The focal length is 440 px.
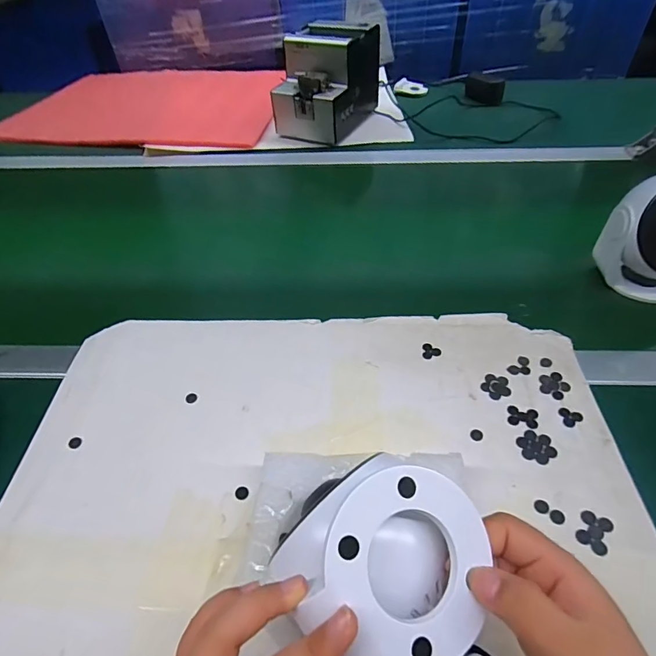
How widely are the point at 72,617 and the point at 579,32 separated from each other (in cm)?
134.7

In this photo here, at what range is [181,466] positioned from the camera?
36.5 cm

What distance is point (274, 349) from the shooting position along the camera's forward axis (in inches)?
17.09

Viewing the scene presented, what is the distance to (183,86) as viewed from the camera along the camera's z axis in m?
1.006

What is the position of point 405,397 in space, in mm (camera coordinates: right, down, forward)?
(71, 64, 401)

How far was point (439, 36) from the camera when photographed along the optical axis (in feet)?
3.332

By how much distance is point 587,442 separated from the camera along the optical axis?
36.2 cm

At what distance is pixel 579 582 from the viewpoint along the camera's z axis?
0.205 meters

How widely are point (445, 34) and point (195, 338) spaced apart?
0.989 m

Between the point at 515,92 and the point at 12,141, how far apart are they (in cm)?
109.3

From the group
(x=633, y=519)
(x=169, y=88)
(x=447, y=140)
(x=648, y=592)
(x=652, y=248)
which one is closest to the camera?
(x=648, y=592)

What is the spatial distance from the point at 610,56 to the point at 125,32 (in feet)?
3.721

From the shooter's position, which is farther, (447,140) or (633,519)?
(447,140)

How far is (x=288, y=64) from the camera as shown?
77.0 cm

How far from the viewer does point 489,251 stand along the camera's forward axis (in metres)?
1.504

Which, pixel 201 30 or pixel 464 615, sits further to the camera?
pixel 201 30

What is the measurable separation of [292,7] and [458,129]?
52.1 centimetres

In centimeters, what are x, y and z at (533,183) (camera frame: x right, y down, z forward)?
(64.2, -45.1, 136.5)

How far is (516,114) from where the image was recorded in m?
0.836

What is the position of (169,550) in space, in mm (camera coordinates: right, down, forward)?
(-115, 161, 316)

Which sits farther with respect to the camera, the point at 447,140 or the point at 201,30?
the point at 201,30

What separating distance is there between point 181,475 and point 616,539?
0.331m

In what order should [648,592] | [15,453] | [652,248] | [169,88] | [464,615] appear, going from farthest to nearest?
[169,88], [652,248], [15,453], [648,592], [464,615]
